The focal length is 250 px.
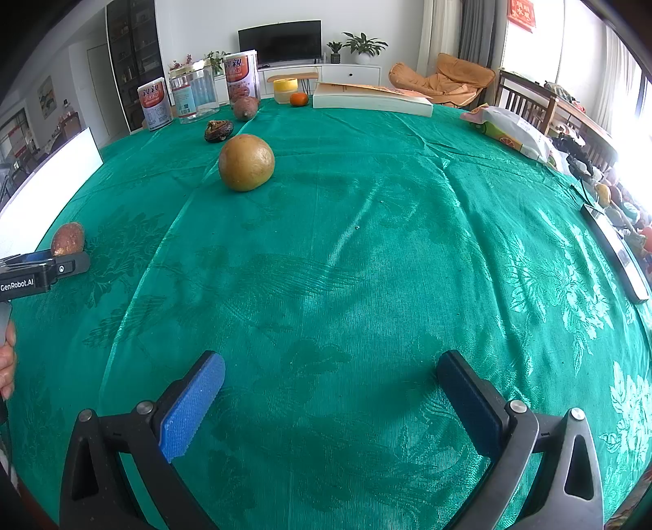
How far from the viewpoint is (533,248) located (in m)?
0.156

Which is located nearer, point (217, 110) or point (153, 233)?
point (153, 233)

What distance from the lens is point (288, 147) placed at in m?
0.245

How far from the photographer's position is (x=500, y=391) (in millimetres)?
97

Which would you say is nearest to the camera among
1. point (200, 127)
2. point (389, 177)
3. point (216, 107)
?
point (389, 177)

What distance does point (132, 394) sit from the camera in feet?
0.311

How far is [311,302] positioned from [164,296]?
0.095m

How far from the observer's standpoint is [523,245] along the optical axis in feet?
0.519

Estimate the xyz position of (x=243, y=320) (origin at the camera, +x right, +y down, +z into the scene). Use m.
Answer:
(-0.045, 0.021, 0.125)

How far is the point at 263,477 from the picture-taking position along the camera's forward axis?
0.261 ft

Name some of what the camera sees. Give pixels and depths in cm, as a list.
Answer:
- yellow-lidded tub [285,89]: 35.8 cm
- round brownish-green fruit [246,162]: 17.0 cm
- snack bag [509,130]: 27.2 cm
- book [371,100]: 33.3 cm

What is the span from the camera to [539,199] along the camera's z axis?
205mm

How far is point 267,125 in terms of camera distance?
0.298 m

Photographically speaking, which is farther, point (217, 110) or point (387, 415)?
point (217, 110)

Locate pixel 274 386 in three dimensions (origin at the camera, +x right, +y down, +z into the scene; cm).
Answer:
(-2.5, 4.8, 10.5)

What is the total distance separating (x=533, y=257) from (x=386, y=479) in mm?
186

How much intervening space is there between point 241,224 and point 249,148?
0.063 metres

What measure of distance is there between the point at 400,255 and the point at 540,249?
0.443 ft
